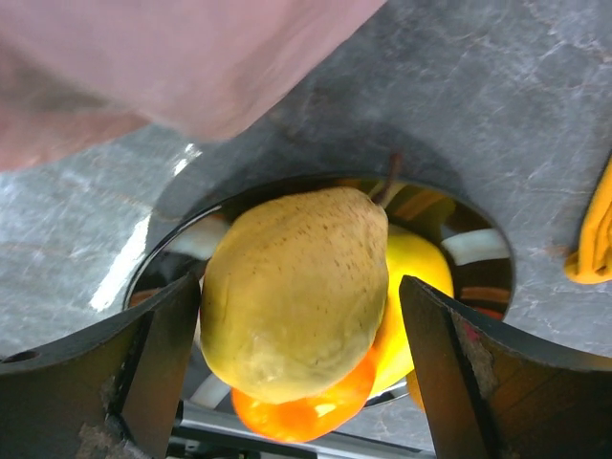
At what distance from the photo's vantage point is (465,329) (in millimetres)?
91

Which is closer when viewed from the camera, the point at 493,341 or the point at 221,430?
the point at 493,341

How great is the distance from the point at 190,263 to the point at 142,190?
0.04 metres

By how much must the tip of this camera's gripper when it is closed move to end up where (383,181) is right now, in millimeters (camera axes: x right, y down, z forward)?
(34, -41, 4)

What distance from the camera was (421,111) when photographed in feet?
0.54

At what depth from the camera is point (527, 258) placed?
0.776ft

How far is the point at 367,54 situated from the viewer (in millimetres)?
145

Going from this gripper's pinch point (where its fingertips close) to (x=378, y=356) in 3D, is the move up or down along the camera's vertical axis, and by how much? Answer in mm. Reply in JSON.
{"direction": "down", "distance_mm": 40}

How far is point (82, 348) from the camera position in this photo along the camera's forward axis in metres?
0.08

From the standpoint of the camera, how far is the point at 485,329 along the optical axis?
0.291 ft

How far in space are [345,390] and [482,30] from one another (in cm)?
16.3

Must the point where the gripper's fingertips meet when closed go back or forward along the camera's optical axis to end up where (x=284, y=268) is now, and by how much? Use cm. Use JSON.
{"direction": "back", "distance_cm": 2.8}

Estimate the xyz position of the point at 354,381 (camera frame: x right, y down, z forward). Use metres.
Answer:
(0.023, 0.070, 0.173)

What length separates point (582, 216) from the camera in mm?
217

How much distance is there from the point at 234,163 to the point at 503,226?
15.6cm

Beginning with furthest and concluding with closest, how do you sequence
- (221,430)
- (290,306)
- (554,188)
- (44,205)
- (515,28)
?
(221,430) > (554,188) > (44,205) > (515,28) > (290,306)

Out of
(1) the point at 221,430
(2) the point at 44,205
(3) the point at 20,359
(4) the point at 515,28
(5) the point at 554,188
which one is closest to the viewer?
(3) the point at 20,359

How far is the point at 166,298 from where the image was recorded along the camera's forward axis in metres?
0.12

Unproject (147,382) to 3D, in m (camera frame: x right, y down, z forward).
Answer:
(-0.042, 0.040, 0.099)

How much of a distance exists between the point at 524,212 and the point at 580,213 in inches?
1.44

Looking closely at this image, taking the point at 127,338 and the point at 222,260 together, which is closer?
the point at 127,338

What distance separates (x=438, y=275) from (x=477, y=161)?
60 millimetres

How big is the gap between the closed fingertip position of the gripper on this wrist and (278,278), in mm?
30

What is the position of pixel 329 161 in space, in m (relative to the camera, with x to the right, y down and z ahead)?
(0.012, -0.032, 0.175)

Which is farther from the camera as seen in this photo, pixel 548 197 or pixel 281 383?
pixel 548 197

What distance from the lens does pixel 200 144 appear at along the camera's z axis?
163 millimetres

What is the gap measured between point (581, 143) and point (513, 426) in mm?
171
